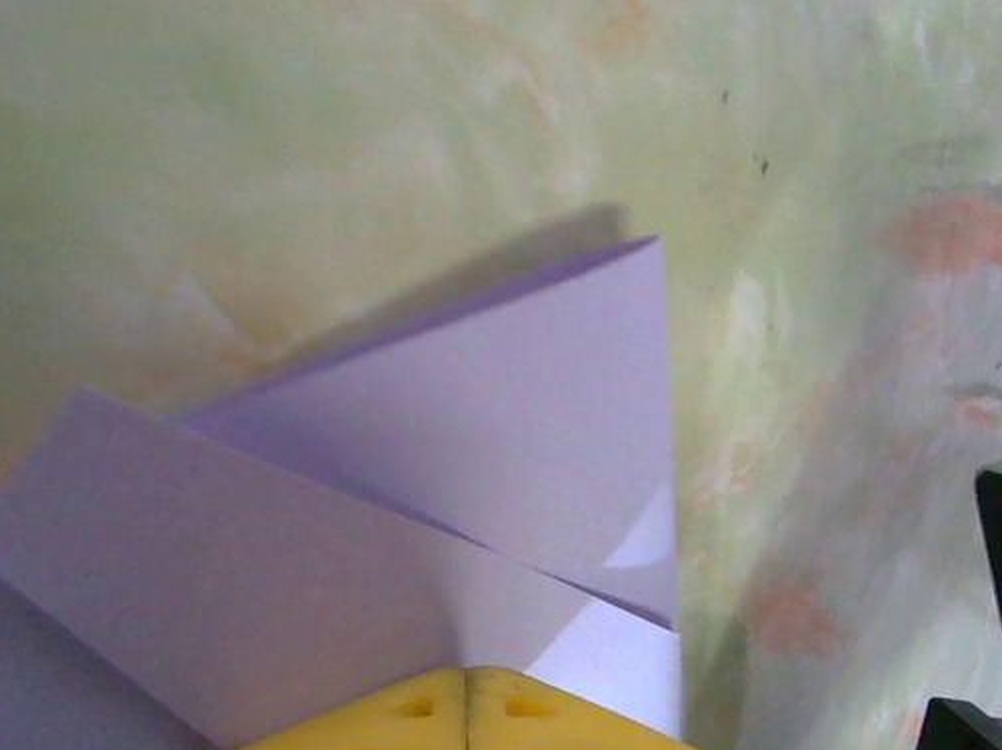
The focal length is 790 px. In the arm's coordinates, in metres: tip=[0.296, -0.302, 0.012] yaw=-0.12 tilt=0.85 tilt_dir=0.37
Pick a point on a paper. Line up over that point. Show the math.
Paper: pixel (255, 583)
Going straight down, the gripper lands at: (467, 659)
Error right in the image ≈ -0.028 m
Error up in the image ≈ 0.017 m
Image right, in the arm's axes = (cos(yaw), sin(yaw)) = (cos(-0.12), sin(-0.12)) = (0.993, -0.120)
Image up, in the arm's axes = (-sin(yaw), cos(yaw)) = (0.120, 0.993)
Move = error right × image right + error up × image up = -0.028 × (0.993, -0.120) + 0.017 × (0.120, 0.993) = (-0.026, 0.020) m
New position = tip + move = (0.296, -0.302) + (-0.026, 0.020) = (0.270, -0.282) m
Length of the move = √((-0.026)² + 0.020²) = 0.033 m
Lined up before the move (within 0.02 m)? 0.033 ≥ 0.02, so no
